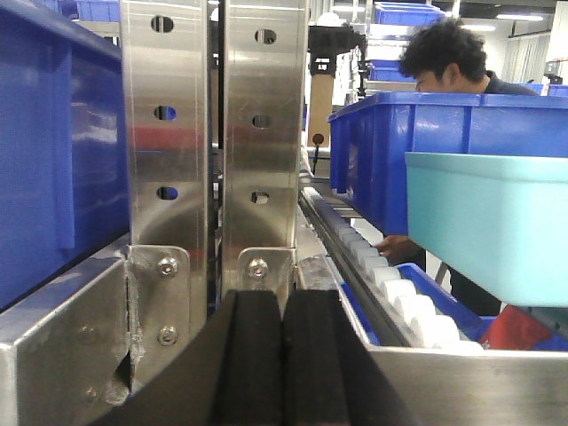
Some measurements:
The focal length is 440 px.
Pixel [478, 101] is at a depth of fifty-one centimetres.
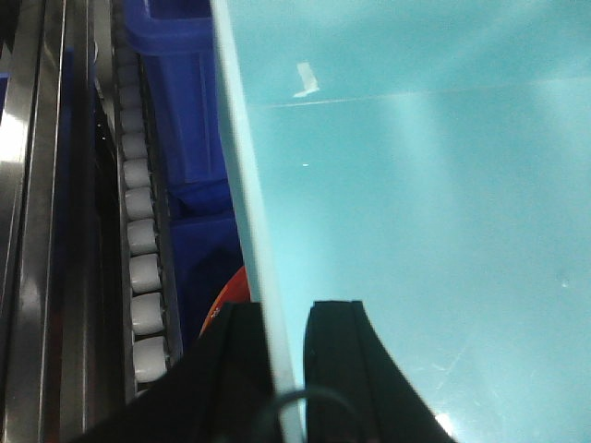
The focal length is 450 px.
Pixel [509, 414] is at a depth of twenty centimetres.
